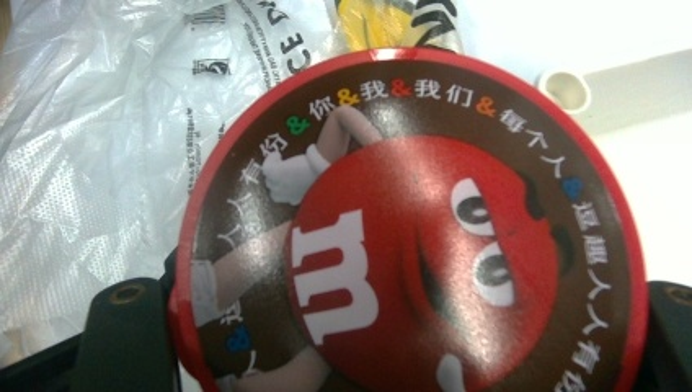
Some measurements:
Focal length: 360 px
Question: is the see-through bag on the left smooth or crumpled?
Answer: crumpled up

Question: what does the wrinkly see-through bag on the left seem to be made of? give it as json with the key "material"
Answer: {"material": "plastic"}

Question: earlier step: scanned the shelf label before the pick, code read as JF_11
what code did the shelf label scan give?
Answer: it read JF_11

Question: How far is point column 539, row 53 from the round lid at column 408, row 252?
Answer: The vector from point column 539, row 53 to the round lid at column 408, row 252 has a length of 23.8 cm.

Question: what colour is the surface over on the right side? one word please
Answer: white

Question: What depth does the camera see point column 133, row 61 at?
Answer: The picture puts point column 133, row 61 at a depth of 16.9 cm.

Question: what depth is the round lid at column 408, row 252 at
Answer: The round lid at column 408, row 252 has a depth from the camera of 4.3 cm.

